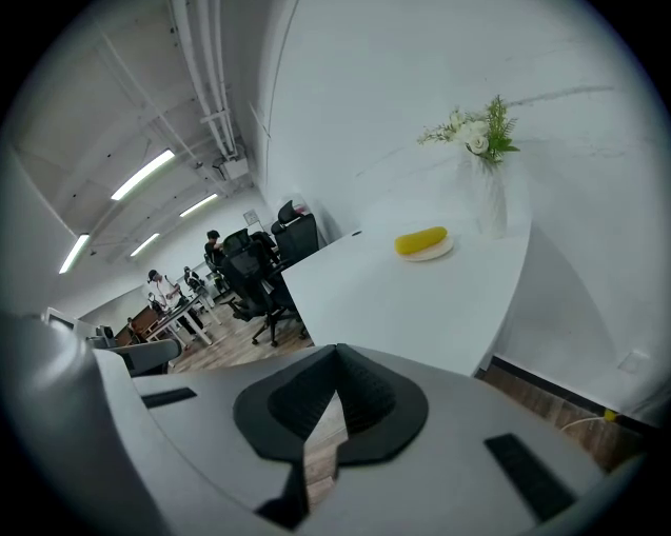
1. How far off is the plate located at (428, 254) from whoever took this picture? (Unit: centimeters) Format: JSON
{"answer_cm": 40}
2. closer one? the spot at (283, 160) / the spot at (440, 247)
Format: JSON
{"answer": "spot at (440, 247)"}
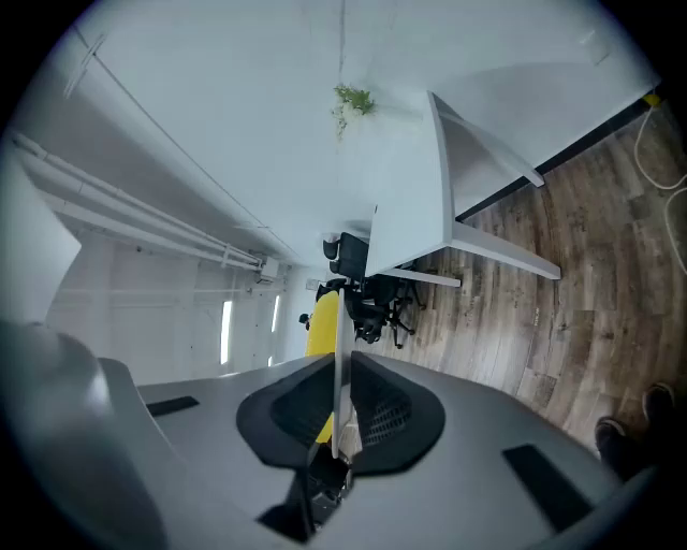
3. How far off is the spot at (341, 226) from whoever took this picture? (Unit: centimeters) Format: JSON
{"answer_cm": 196}
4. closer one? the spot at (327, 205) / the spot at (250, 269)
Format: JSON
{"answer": "spot at (327, 205)"}
